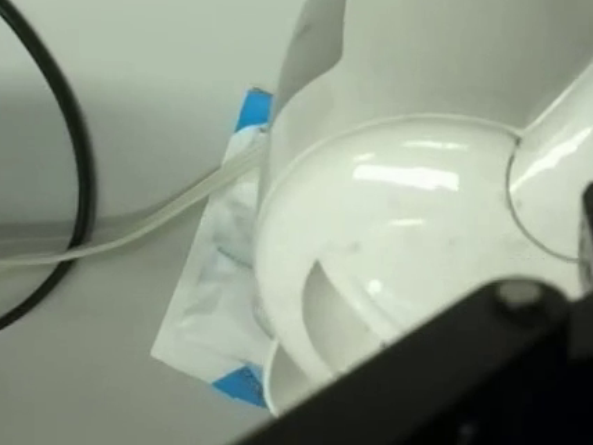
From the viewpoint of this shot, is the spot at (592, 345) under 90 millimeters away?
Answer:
No
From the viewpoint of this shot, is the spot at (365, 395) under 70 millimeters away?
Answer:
No
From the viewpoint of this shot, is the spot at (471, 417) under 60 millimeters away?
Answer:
No
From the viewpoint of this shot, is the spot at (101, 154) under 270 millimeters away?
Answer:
No
